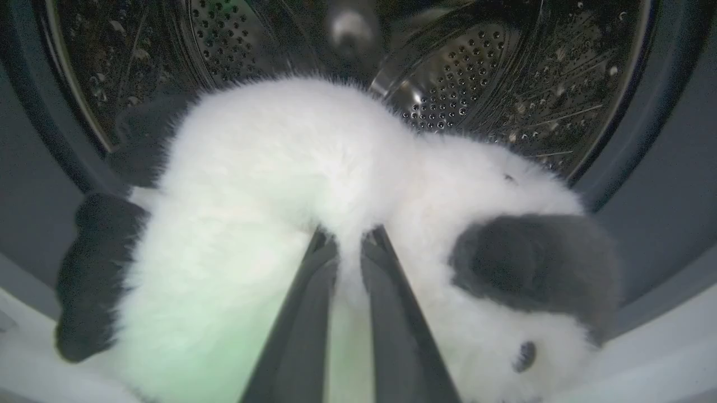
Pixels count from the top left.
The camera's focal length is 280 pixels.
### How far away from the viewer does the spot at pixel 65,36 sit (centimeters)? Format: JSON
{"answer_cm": 13.0}

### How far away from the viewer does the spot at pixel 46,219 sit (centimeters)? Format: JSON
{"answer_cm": 12.6}

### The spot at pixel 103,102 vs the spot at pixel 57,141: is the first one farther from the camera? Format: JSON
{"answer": true}

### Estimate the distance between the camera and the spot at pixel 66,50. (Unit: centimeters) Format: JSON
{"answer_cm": 13.3}

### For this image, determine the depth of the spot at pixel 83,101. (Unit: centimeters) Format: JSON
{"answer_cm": 15.0}

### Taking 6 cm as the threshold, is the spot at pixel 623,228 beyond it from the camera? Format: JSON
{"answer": true}

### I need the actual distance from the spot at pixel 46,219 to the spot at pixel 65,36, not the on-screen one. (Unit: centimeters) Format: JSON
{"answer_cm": 9.3}

